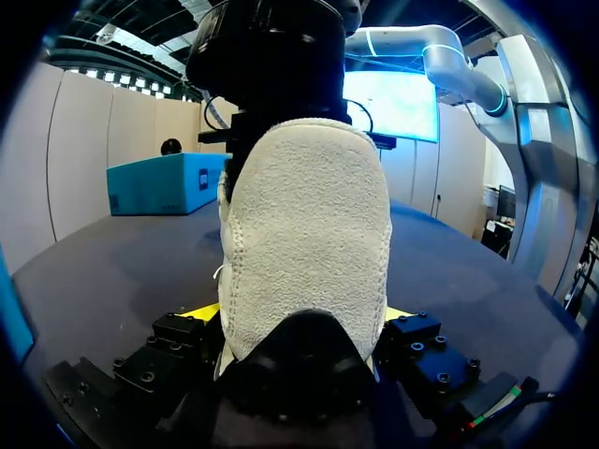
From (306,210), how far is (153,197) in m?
0.46

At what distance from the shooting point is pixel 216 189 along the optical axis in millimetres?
575

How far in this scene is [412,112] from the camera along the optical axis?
1244 millimetres

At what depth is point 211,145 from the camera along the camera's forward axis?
92.88 inches

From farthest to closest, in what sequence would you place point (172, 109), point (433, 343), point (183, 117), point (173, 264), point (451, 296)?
point (183, 117) → point (172, 109) → point (173, 264) → point (451, 296) → point (433, 343)

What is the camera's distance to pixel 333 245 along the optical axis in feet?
0.26

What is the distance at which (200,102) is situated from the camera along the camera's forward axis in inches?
88.96

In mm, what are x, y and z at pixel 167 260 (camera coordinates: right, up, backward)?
(-164, -39, -208)

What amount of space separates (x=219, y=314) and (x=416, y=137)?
5.820ft

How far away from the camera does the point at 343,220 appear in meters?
0.08

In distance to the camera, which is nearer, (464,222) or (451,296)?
(451,296)

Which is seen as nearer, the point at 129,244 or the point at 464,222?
the point at 129,244

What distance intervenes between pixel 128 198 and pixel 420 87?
2018 millimetres

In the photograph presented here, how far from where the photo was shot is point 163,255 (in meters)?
0.22

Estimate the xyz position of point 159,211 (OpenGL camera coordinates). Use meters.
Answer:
(-0.332, 0.042, -0.393)

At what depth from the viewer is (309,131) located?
8.0 cm

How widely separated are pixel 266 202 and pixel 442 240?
364 millimetres

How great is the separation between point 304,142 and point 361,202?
3.6 centimetres

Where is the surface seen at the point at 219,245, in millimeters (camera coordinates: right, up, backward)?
(-109, -23, -262)

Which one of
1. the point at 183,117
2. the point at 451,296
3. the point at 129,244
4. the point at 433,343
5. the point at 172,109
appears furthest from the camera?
the point at 183,117

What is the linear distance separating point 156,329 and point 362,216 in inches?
4.34

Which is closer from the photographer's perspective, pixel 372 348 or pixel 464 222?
pixel 372 348

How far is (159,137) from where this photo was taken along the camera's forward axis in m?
1.79
